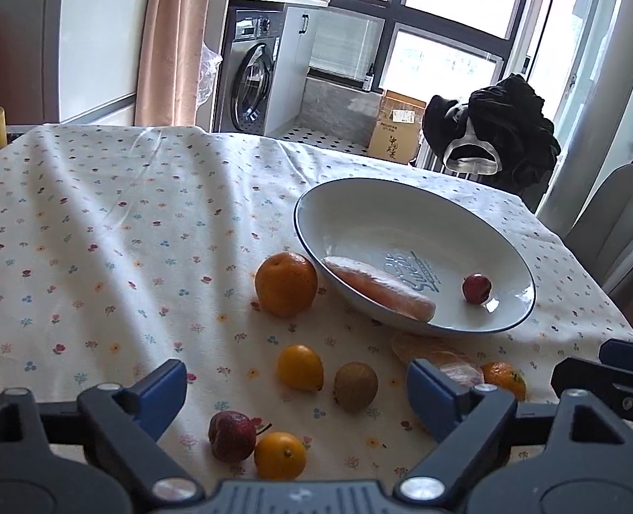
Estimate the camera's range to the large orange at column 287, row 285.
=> 10.5 in.
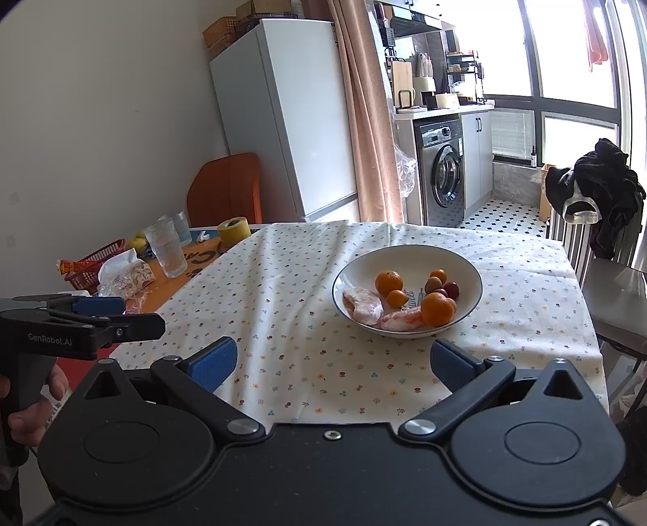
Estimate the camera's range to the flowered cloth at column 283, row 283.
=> 20.6 in.
